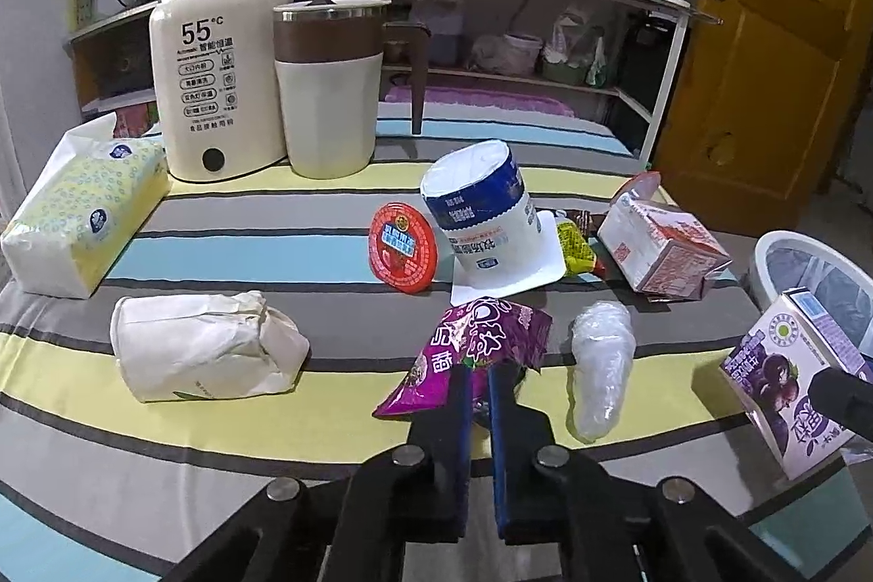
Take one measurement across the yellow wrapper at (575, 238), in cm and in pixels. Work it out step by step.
Actual span ≈ 3.1 cm
Edges: (571, 219), (583, 273)
Apparent span = √((583 − 571)² + (273 − 219)²) = 55 px
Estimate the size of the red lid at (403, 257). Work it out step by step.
Actual span ≈ 4.6 cm
Edges: (403, 203), (403, 292)
Apparent span = 292 − 203 = 89 px
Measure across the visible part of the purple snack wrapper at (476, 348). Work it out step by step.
Actual span ≈ 7.9 cm
Edges: (378, 406), (541, 310)
Apparent span = √((541 − 378)² + (406 − 310)²) = 189 px
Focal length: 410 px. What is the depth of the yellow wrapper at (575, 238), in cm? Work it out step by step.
Distance from the camera = focal length × actual span ÷ apparent span = 410 × 3.1 ÷ 55 = 23.1 cm
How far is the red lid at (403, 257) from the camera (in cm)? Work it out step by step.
Distance from the camera = focal length × actual span ÷ apparent span = 410 × 4.6 ÷ 89 = 21.2 cm
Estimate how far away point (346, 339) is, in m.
0.18
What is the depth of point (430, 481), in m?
0.07
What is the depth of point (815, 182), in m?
1.21
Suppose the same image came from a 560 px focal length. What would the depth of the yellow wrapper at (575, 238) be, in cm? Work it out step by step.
Distance from the camera = focal length × actual span ÷ apparent span = 560 × 3.1 ÷ 55 = 31.6 cm
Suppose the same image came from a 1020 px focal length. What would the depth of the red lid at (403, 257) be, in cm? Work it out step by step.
Distance from the camera = focal length × actual span ÷ apparent span = 1020 × 4.6 ÷ 89 = 52.7 cm
